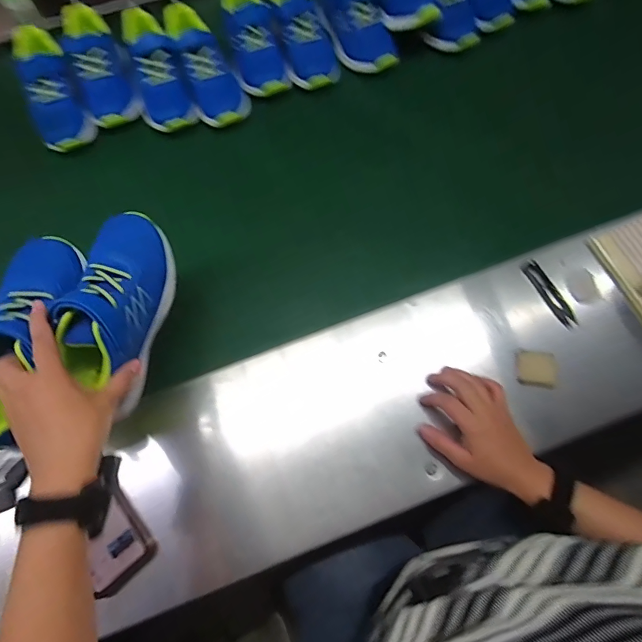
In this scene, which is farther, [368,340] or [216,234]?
[216,234]

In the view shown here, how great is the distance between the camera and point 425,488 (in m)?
0.46

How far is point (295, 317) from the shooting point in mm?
623

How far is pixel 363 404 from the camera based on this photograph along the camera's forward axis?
0.50 m

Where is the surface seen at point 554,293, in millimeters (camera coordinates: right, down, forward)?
(321, -38, 538)

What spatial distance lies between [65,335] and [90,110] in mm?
499

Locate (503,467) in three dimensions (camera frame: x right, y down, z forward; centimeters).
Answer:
(19.7, 15.8, 42.2)

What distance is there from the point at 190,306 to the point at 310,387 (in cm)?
23.5

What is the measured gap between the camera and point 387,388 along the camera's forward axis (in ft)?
1.64

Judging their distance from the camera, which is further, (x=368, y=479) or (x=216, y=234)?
(x=216, y=234)

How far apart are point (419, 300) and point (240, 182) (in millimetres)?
325

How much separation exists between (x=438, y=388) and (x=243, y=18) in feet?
2.27

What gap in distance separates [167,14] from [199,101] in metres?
0.17

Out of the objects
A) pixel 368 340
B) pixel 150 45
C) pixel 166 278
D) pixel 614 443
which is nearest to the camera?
pixel 166 278

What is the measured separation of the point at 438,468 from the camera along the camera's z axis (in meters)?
0.47

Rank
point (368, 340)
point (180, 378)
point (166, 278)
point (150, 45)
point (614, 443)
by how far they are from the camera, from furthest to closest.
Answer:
point (614, 443) > point (150, 45) > point (180, 378) > point (368, 340) > point (166, 278)

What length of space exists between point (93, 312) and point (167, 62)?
51.4cm

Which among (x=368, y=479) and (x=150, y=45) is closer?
(x=368, y=479)

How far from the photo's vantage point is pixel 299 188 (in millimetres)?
594

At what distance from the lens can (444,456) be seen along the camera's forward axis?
1.516ft

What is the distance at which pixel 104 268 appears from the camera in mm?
403

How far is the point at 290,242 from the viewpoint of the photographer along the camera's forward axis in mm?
601

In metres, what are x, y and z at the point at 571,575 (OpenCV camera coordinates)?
(0.191, 0.194, 0.299)
